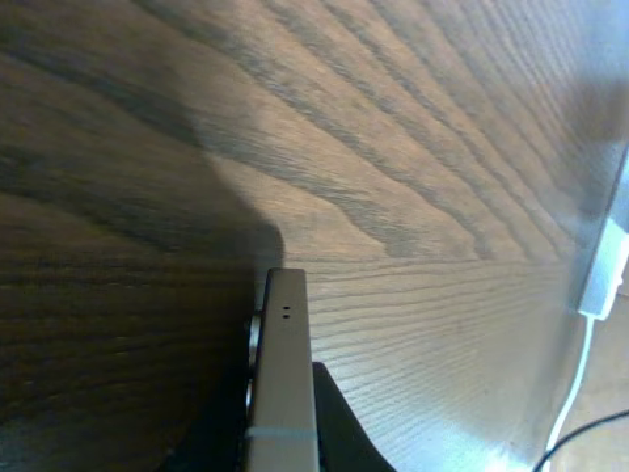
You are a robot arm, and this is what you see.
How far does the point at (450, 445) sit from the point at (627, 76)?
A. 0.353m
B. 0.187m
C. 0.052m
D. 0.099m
A

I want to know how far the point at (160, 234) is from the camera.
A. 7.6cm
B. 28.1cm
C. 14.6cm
A

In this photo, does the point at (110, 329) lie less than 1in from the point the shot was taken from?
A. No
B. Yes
A

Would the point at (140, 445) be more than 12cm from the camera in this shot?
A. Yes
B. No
B

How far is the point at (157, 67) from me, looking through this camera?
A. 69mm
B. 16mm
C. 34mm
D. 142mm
A

